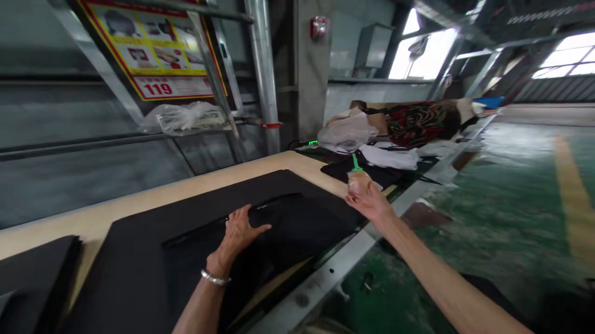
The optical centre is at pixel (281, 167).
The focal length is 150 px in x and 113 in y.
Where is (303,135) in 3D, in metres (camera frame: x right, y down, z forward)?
(0.178, -0.355, 1.230)

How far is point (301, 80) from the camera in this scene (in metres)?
0.970

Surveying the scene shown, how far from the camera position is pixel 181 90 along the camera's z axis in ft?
3.037

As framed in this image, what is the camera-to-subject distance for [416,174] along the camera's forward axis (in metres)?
0.588

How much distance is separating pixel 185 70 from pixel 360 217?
4.319ft

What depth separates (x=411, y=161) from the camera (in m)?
0.576

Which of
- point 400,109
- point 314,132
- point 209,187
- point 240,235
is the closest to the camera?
point 240,235

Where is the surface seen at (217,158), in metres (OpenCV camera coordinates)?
(-0.726, -0.129, 1.688)

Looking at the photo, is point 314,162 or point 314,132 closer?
point 314,162

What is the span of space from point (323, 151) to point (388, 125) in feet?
1.212

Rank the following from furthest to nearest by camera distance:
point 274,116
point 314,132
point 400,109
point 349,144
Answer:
point 314,132 → point 274,116 → point 349,144 → point 400,109

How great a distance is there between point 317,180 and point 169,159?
4.264 ft

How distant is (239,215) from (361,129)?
0.807 meters

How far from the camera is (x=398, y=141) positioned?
793 millimetres

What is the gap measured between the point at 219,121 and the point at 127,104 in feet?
1.932

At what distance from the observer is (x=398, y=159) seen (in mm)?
613

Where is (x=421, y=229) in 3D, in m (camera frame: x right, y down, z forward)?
(0.961, 0.566, 1.026)

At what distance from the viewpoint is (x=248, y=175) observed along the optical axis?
0.652 meters

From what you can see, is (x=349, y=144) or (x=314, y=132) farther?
(x=314, y=132)

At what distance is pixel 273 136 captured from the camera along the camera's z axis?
3.741 ft

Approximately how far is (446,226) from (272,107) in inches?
63.43

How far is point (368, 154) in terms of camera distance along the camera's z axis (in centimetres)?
72.1

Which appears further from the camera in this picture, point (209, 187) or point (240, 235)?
point (209, 187)
